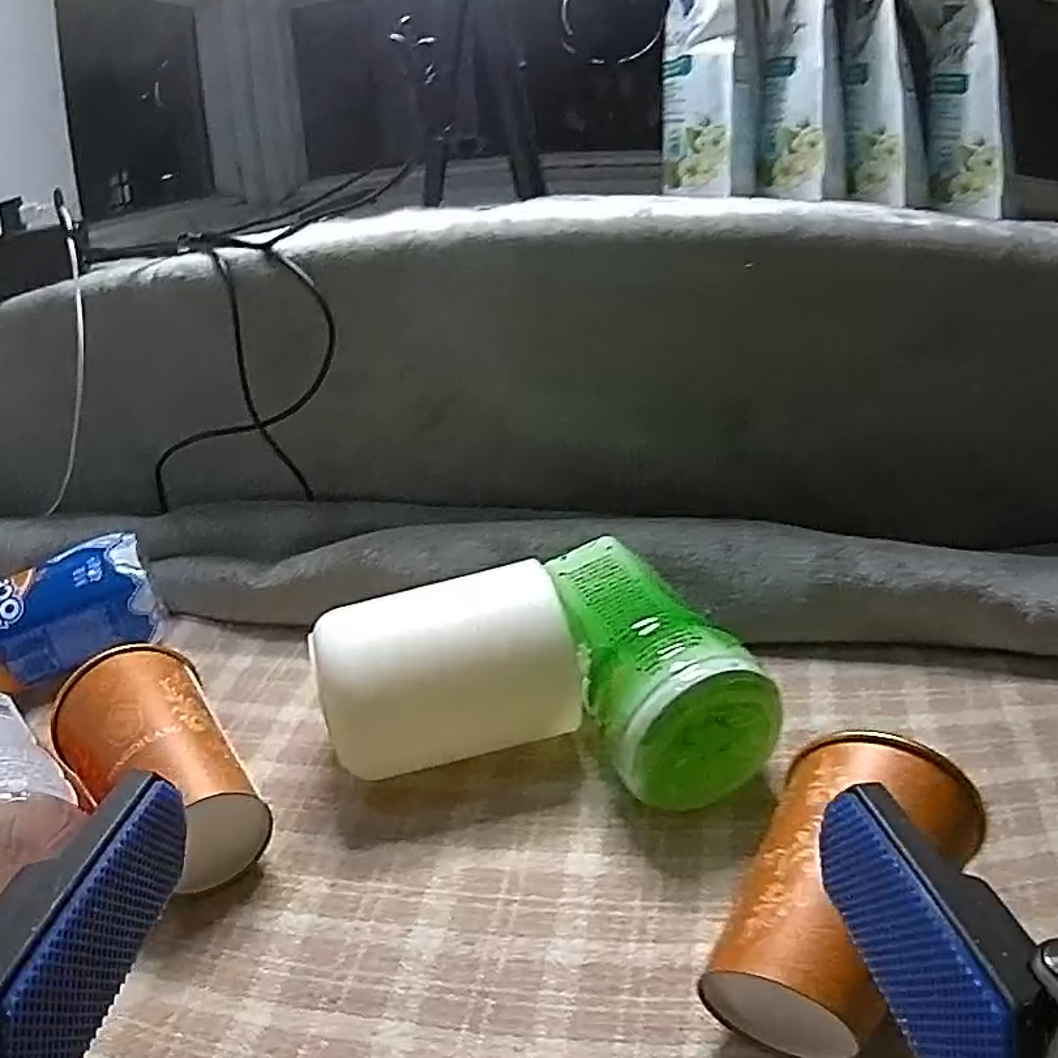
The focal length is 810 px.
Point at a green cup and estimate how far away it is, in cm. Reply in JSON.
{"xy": [682, 705], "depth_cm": 25.9}
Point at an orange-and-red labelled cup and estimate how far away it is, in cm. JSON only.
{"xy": [784, 981], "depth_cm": 16.8}
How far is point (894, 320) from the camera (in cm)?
32.8
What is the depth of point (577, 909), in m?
0.254
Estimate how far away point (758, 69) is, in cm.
43.6
